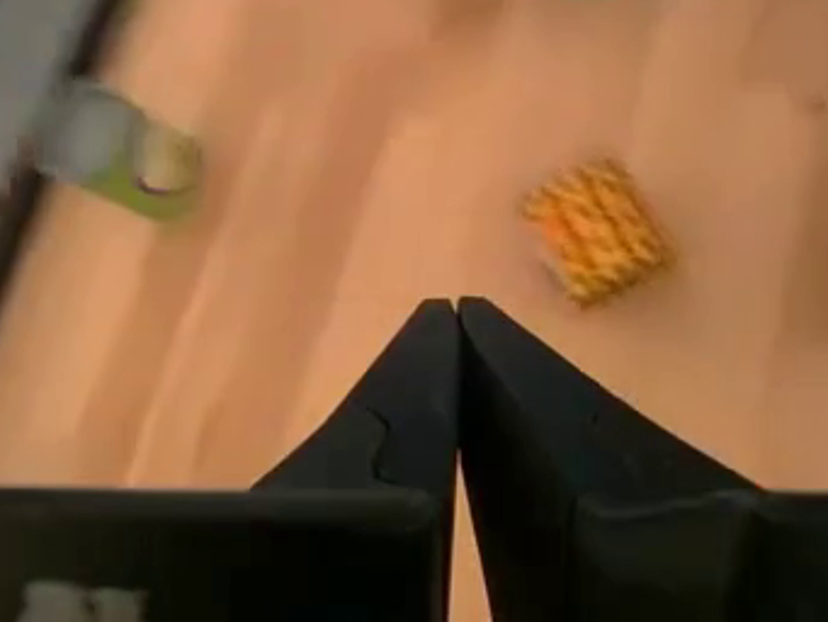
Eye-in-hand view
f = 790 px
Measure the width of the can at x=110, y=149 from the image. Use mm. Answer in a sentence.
It's about 58 mm across.

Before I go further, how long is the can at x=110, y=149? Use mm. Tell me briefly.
Around 104 mm long.

